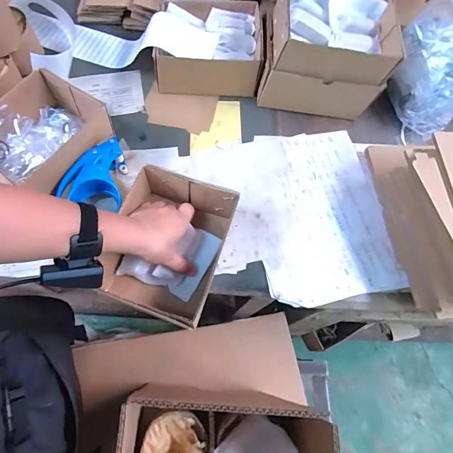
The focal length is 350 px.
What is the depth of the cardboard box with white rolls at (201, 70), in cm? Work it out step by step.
Opposite edges: (152, 53), (264, 53)
Real size ≈ 21.3 cm
Size in the image = 264 - 152 = 112 px
Distance from the camera = focal length · real size / size in the image = 350 · 21.3 / 112 = 66.6 cm
